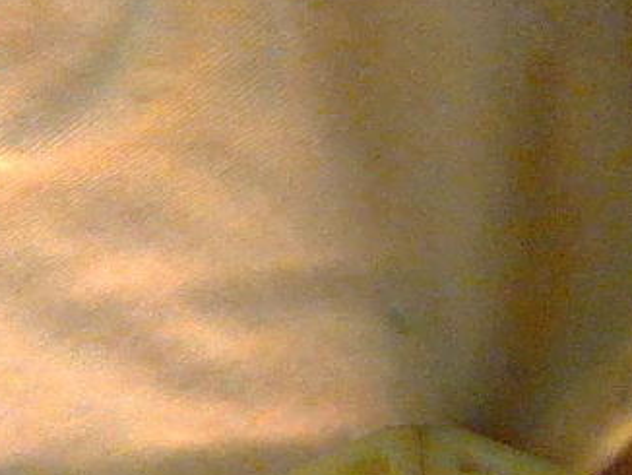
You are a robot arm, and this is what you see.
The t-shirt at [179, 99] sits 0.098m from the camera.
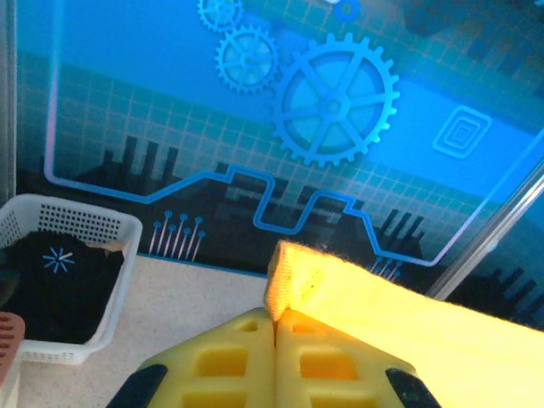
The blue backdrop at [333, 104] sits 0.732m from the camera.
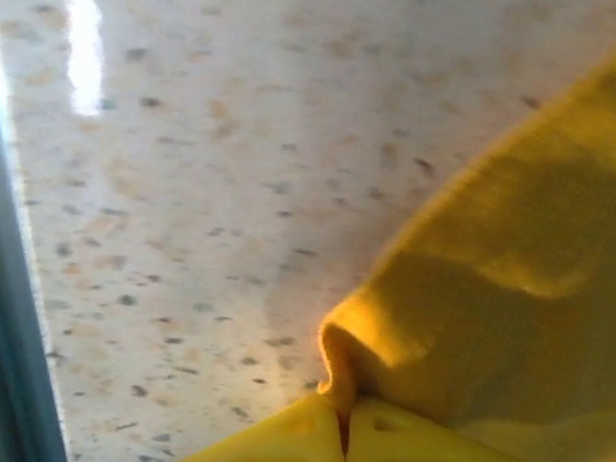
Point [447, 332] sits 0.082m from the camera.
